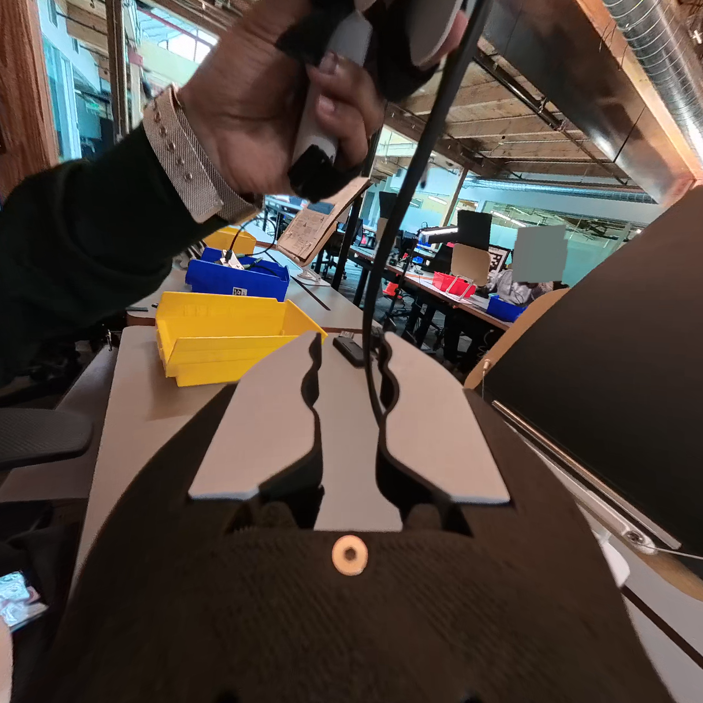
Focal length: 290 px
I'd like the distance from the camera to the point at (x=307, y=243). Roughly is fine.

About 127 centimeters.

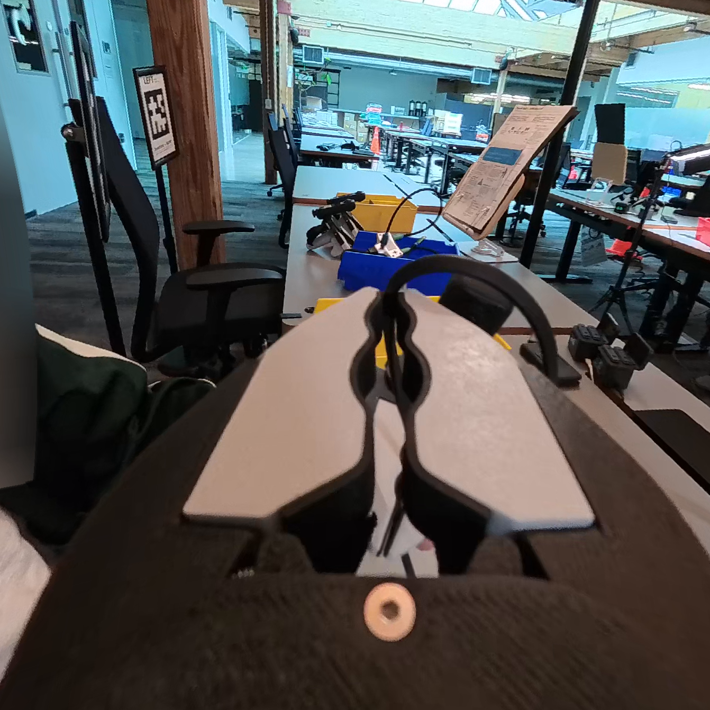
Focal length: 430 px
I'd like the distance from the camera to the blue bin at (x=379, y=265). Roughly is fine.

About 99 centimeters.

